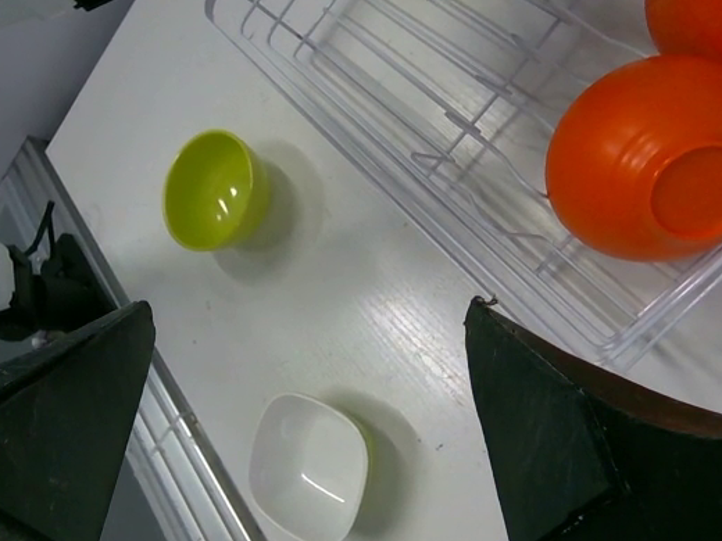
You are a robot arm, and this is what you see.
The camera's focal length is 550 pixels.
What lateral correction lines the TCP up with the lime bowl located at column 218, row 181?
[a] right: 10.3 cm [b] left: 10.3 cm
b

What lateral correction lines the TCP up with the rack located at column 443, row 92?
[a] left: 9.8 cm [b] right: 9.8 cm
b

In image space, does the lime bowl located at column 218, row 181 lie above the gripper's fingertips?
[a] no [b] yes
b

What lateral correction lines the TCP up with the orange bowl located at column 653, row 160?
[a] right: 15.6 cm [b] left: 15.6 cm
a

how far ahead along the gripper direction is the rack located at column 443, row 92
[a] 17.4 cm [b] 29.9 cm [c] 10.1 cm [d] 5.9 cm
b

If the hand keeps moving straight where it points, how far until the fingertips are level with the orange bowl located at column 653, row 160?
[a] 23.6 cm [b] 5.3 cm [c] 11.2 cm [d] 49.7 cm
c

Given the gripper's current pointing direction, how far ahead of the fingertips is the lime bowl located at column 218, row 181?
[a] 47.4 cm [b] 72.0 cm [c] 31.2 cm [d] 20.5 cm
c

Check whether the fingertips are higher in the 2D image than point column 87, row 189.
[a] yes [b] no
b

